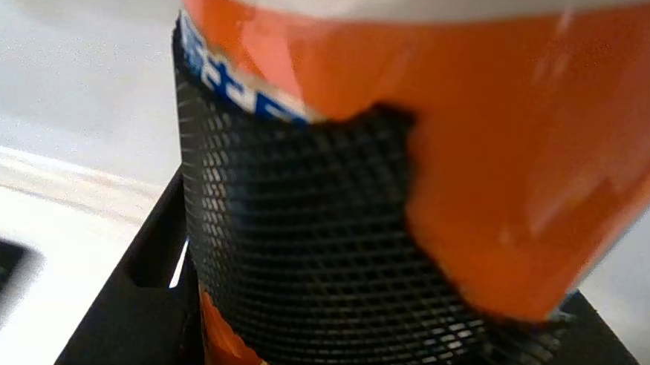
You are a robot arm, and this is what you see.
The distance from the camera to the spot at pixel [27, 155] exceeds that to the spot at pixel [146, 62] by 10.4 centimeters.
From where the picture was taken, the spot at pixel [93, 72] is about 33.6 centimeters away.
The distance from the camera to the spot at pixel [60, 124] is 38.9 centimeters.
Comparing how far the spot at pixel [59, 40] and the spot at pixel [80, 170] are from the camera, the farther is the spot at pixel [80, 170].
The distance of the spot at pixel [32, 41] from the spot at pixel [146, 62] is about 8.5 centimeters.
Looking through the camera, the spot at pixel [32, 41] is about 32.0 centimeters away.
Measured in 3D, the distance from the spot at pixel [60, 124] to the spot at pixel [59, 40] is 9.8 centimeters.
